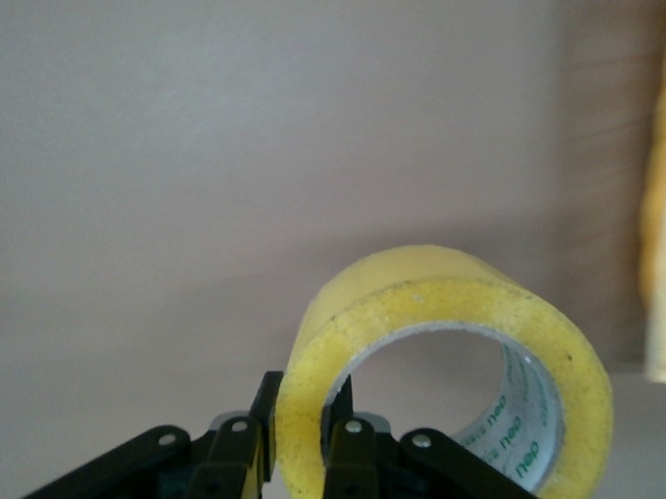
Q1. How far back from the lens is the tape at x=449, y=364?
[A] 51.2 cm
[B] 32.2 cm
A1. B

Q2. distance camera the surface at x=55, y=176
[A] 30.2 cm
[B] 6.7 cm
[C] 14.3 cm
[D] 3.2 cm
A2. A

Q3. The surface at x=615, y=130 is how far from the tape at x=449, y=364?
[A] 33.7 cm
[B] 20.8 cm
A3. B

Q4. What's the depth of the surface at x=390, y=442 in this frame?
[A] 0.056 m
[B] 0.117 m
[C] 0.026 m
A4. B

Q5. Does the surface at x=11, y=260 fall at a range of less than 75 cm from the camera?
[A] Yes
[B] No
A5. A

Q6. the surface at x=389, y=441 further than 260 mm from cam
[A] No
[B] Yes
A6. A

